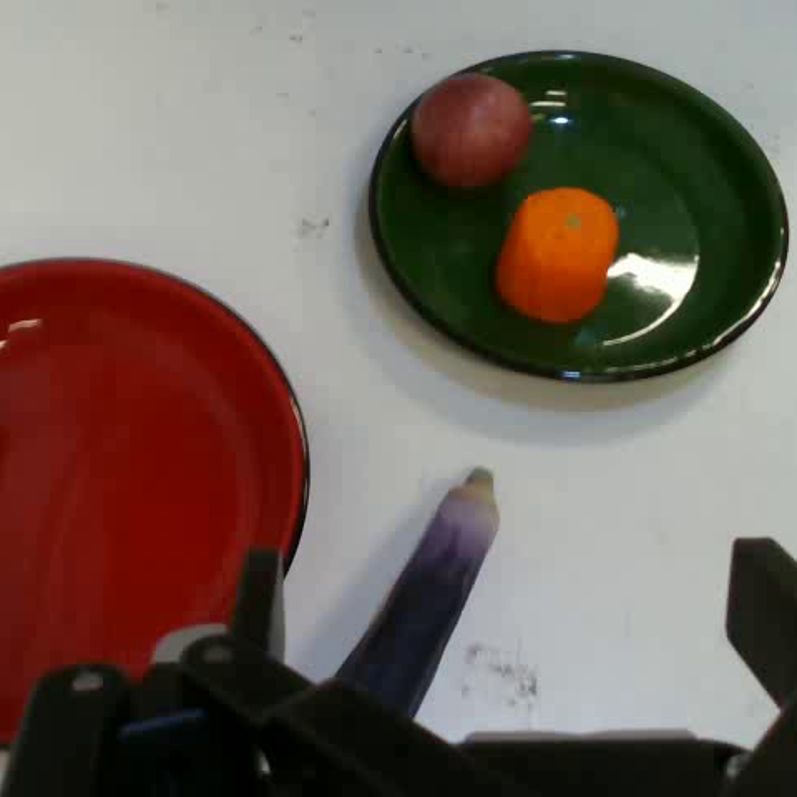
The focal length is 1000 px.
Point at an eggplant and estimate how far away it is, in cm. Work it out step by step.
Position in the image: (424, 600)
Opposite edges: (402, 570), (464, 606)
Apparent size = sqrt((464 - 402)^2 + (606 - 570)^2) = 72 px
Actual size ≈ 3.1 cm
Distance = focal length * actual size / apparent size = 1000 * 3.1 / 72 = 43.1 cm
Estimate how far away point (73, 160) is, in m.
0.610
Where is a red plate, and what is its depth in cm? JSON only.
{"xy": [135, 500], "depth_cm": 49.8}
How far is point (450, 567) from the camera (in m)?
0.452
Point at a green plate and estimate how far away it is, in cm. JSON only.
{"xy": [681, 185], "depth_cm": 59.2}
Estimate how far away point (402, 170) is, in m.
0.577
